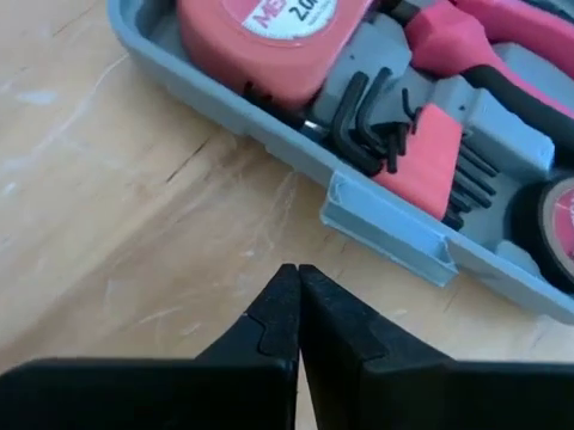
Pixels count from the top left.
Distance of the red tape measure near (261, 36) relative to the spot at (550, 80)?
approx 11.9 cm
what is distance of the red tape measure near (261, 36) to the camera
Maybe 11.6 cm.
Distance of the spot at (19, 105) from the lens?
11.9 cm from the camera.
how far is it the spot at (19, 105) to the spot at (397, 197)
About 12.3 cm apart.
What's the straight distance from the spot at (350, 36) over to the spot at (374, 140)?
Close to 3.7 cm.
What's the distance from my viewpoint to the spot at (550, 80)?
Close to 16.0 cm.
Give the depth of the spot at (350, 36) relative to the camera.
Roughly 13.0 cm.
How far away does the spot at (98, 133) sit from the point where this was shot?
It's 12.5 cm away.
